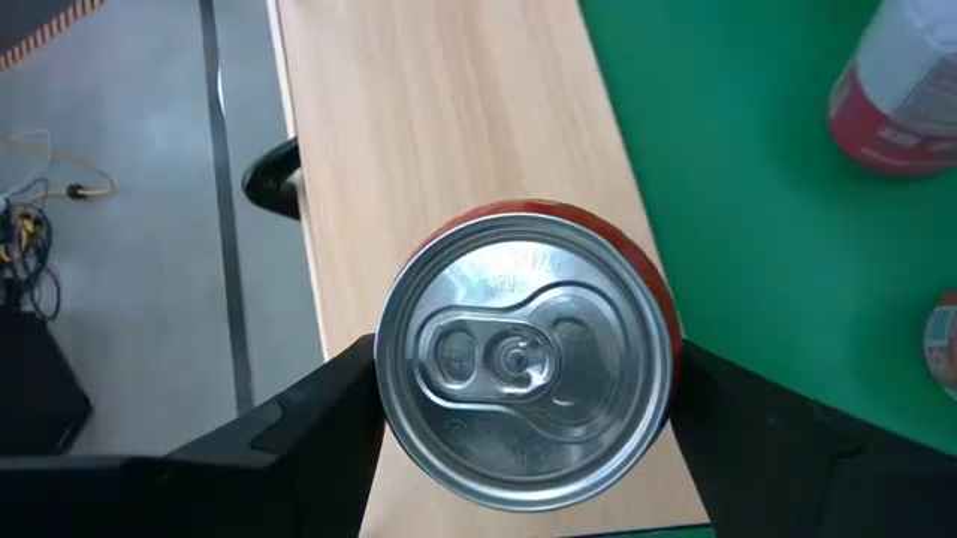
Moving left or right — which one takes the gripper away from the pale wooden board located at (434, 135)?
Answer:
Right.
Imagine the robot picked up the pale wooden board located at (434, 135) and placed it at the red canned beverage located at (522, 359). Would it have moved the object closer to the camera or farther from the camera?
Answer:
Closer.
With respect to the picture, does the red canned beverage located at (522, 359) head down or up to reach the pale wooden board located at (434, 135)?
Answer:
Up.
